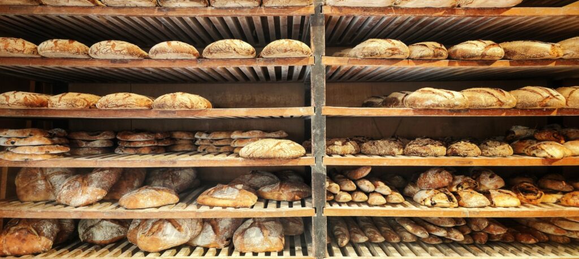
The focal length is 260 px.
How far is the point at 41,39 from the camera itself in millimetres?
3100

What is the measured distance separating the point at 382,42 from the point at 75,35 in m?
3.40

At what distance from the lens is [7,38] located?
2.42 m

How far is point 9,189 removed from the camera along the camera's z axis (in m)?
3.09

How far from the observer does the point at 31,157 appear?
253 cm

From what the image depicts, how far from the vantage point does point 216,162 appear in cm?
253

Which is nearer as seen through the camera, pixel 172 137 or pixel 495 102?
pixel 495 102

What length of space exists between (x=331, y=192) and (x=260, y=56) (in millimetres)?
1563

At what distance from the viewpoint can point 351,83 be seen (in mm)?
3488

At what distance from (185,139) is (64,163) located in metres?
1.15

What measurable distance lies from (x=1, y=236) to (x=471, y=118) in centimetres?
545

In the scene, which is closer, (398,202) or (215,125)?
(398,202)

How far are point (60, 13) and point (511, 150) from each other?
181 inches

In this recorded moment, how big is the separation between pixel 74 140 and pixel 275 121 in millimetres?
2316

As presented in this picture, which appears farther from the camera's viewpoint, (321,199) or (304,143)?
(304,143)

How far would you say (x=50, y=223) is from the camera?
8.95 feet

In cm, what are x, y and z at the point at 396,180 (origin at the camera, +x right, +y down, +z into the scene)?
(130, 62, 317)

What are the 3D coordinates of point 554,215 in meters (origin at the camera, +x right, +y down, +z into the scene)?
(2.57, 0.84, 2.54)

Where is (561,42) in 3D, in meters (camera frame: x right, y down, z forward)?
(2.73, -0.88, 2.63)

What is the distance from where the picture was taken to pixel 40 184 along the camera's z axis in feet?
9.17

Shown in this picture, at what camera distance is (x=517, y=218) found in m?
3.12
